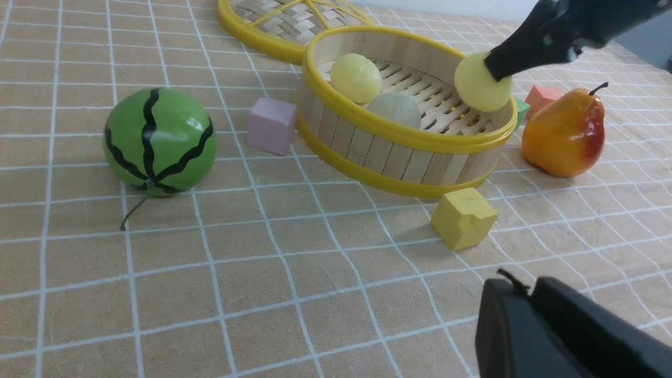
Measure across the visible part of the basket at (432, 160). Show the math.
Actual span ≈ 19.5 cm
Edge pixels: (301, 81), (503, 145)
Span in the image = √((503 − 301)² + (145 − 81)²) = 212 px
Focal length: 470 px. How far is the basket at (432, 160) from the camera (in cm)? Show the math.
Distance from the camera = focal length × actual span / span in the image = 470 × 19.5 / 212 = 43.2 cm
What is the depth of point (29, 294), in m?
0.276
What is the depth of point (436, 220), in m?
0.403
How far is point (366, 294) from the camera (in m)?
0.335
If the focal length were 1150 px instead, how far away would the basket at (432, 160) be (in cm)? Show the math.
Distance from the camera = focal length × actual span / span in the image = 1150 × 19.5 / 212 = 105.8 cm
